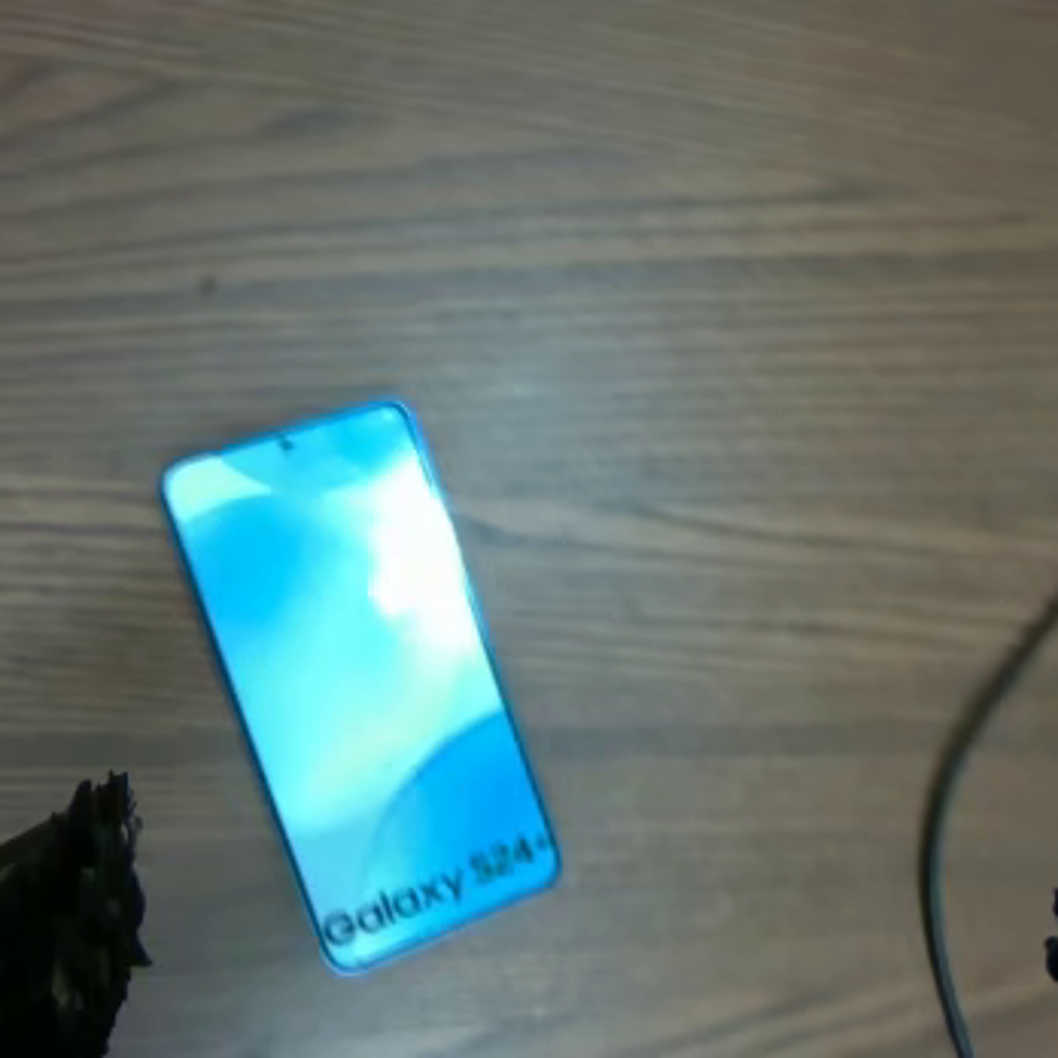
<question>How long does the phone at 311,515 measure from end to end?
(A) 108 mm
(B) 322 mm
(C) 224 mm
(D) 155 mm</question>
<answer>D</answer>
<question>how wide the phone at 311,515 is?
(A) 141 mm
(B) 73 mm</question>
<answer>B</answer>
